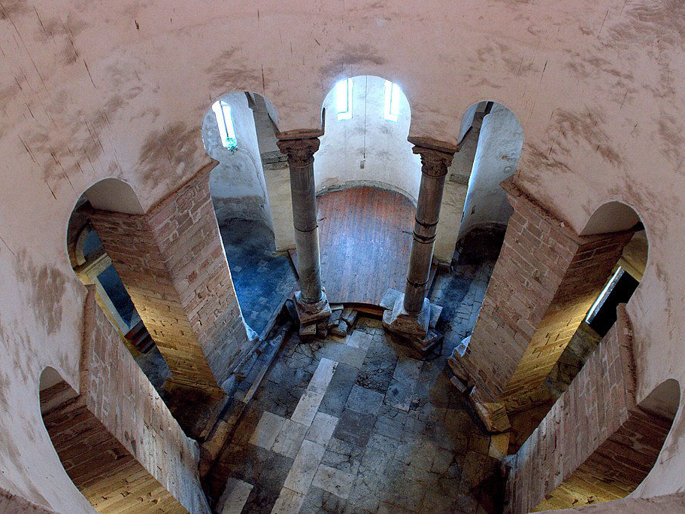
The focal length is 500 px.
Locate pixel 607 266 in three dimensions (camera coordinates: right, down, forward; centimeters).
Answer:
(311, 11, 581)

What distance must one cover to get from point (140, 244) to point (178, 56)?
7.05ft

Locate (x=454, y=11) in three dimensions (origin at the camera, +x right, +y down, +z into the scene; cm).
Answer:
(112, -246, 499)

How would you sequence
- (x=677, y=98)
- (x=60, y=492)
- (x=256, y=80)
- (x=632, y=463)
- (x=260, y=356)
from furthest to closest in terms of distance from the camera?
(x=260, y=356)
(x=256, y=80)
(x=632, y=463)
(x=677, y=98)
(x=60, y=492)

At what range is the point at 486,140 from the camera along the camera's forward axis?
8785 mm

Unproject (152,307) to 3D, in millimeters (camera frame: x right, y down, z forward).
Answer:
(-2546, 675, 6741)

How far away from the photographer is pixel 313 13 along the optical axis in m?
5.29

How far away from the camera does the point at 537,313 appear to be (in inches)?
244

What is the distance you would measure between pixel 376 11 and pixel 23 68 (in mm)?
3333

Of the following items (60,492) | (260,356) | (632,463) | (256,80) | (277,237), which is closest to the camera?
(60,492)

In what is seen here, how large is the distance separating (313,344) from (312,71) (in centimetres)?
500

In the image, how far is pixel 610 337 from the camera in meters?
4.88

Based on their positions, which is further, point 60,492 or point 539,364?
point 539,364

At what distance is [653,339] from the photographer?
167 inches

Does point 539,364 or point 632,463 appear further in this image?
point 539,364

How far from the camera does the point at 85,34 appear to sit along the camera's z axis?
167 inches

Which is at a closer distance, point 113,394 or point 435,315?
point 113,394

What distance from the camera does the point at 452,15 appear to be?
5028mm

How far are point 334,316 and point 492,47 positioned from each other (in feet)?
18.4

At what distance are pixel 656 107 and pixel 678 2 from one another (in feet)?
2.48

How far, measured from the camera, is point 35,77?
156 inches

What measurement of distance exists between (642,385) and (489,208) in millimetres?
6919

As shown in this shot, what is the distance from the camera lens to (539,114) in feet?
16.9
